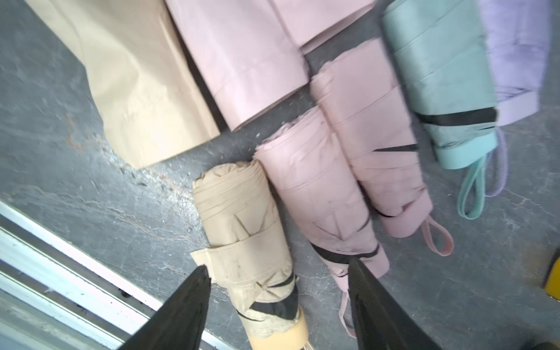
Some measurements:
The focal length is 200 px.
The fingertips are 4 in off the work surface.
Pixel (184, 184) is 0 in above the work surface.
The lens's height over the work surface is 7 in.
